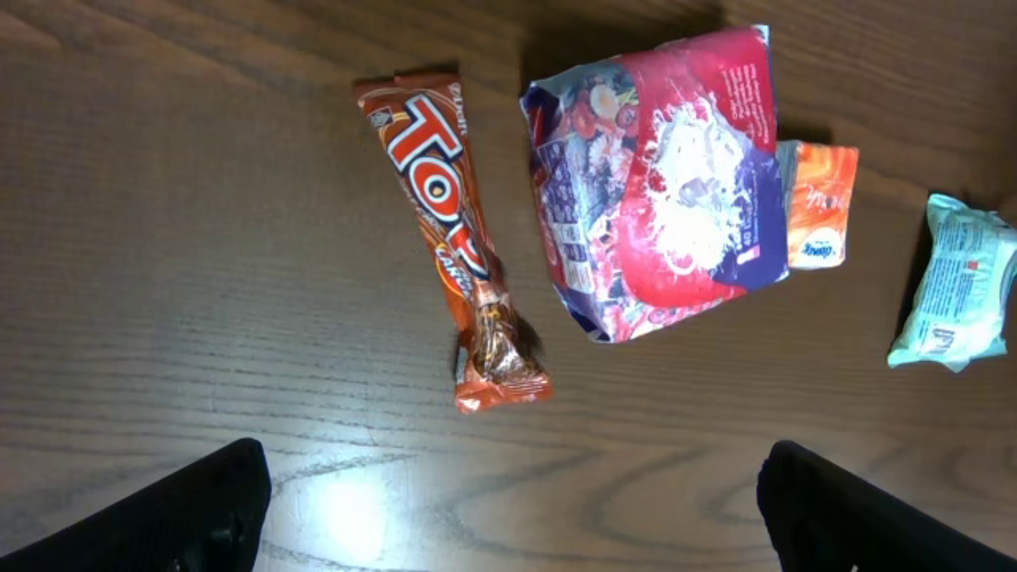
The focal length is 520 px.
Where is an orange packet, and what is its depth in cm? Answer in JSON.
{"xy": [410, 104], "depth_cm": 23.4}
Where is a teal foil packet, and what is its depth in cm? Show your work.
Location: (951, 334)
Edges: (944, 365), (983, 211)
Apparent size = sqrt((983 - 944)**2 + (365 - 211)**2) = 159 px
Actual size ~ 11.8 cm
Distance = focal length * actual size / apparent size = 520 * 11.8 / 159 = 38.6 cm
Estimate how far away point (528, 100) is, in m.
0.256
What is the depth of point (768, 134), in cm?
25.2
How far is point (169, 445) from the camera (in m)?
0.250
